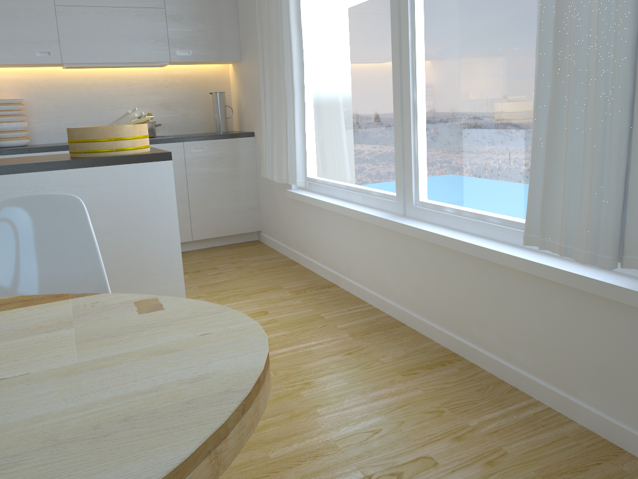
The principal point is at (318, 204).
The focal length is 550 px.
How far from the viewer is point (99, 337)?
1.00 meters

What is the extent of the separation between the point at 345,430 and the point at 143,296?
3.42 feet

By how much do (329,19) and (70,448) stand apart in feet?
10.2

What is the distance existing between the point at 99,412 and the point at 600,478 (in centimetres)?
152

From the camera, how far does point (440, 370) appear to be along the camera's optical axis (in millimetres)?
2330

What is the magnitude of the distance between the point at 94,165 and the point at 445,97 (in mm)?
1606

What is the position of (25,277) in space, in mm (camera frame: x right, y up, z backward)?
(-900, -222, -1690)

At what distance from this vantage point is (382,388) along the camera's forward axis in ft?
7.24

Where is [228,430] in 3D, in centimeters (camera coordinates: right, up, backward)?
(-12, -29, -72)

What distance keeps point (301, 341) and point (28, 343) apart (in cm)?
181

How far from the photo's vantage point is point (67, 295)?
1.25 metres

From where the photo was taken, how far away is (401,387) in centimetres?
220

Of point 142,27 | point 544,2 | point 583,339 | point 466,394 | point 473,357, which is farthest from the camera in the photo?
point 142,27

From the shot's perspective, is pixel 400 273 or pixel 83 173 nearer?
pixel 83 173

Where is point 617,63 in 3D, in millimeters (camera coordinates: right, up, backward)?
(808, 383, -1495)

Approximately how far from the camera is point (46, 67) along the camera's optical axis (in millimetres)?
4333

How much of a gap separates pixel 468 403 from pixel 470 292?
475mm

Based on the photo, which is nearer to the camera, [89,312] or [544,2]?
[89,312]

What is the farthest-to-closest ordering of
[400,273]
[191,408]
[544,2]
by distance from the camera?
[400,273] > [544,2] > [191,408]

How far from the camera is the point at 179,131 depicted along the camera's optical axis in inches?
195

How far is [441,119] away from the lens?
253cm

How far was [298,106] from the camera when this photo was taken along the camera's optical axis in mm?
3594

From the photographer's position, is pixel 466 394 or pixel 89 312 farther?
pixel 466 394
